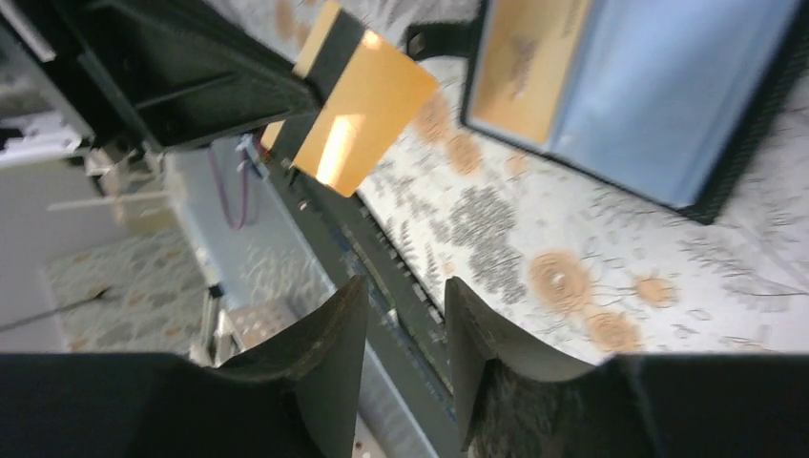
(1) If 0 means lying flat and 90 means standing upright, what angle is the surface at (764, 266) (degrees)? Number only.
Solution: 0
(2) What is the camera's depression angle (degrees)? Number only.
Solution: 40
